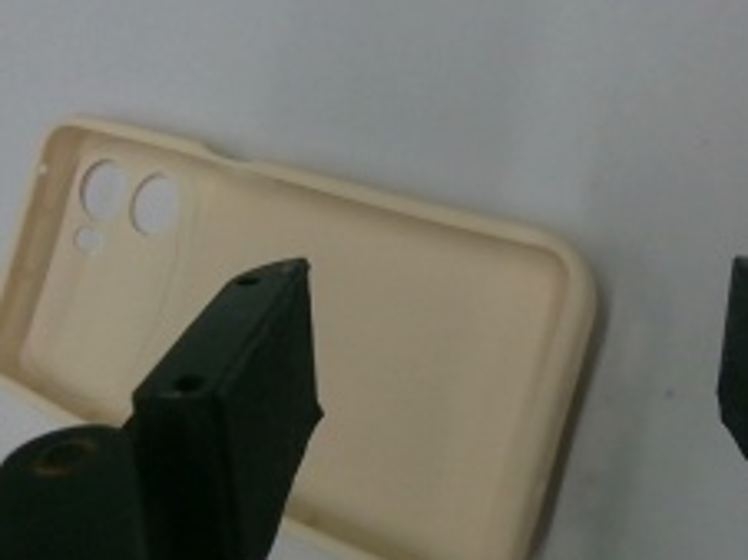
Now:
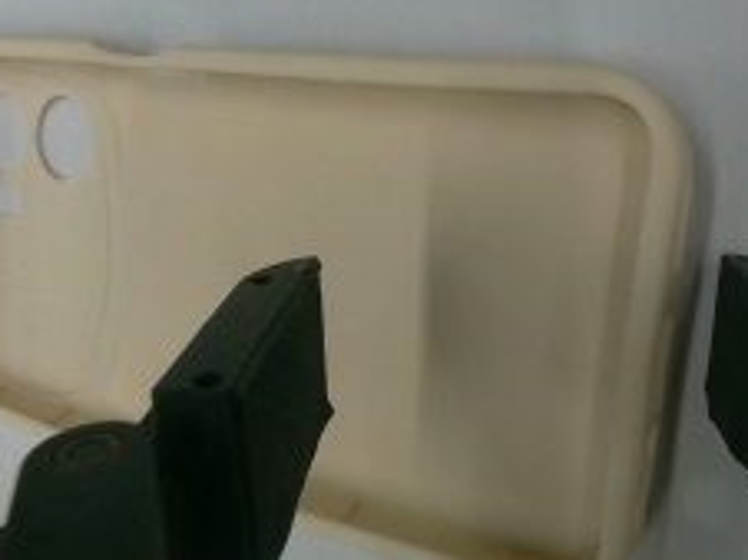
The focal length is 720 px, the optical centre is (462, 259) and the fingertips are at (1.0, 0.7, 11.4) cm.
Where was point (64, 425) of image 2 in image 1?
[71, 424]
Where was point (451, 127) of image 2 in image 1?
[442, 252]
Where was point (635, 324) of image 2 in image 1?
[539, 408]
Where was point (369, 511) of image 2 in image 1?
[324, 523]
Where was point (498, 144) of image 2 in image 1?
[470, 269]
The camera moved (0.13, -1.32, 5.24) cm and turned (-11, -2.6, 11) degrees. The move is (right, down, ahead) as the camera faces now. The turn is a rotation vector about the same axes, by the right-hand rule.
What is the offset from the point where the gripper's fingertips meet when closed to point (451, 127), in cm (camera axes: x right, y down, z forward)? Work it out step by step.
Same point in image 1: (442, 252)
Lens distortion: small, but there's too little parallax to triangulate reliably
Depth by eye ≈ 12.2 cm
Right of the camera = (x - centre x) × depth / focal length = (451 - 462) × 12.2 / 720 = -0.2 cm
Down from the camera = (y - centre y) × depth / focal length = (127 - 259) × 12.2 / 720 = -2.2 cm
From the fingertips = (right, down, depth) - fingertips = (-0.2, -2.2, 12.2) - (1.0, 0.7, 11.4) = (-1.2, -2.9, 0.8) cm
Between the fingers? no
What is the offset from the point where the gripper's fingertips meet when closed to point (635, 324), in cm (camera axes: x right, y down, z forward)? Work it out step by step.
Same point in image 1: (539, 408)
Lens distortion: small
With the camera's turn undone = (539, 408) rotated by (11, 2.6, -11) degrees = (584, 249)
Disparity in y = 249 - 324 = -75 px
Pixels from centre = 249 - 259 = -10 px
Depth = (focal length × move down - pixels from centre × move ahead) / disparity = (720 × (-1.32) - (-10) × 5.24) / (-75) = (-950.4 - (-52.4)) / (-75) = -898 / (-75) = 12.0 cm
Right of the camera = (x - centre x) × depth / focal length = (635 - 462) × 12.0 / 720 = 2.9 cm
Down from the camera = (y - centre y) × depth / focal length = (324 - 259) × 12.0 / 720 = 1.1 cm
From the fingertips = (right, down, depth) - fingertips = (2.9, 1.1, 12.0) - (1.0, 0.7, 11.4) = (1.9, 0.4, 0.6) cm
Between the fingers? maybe
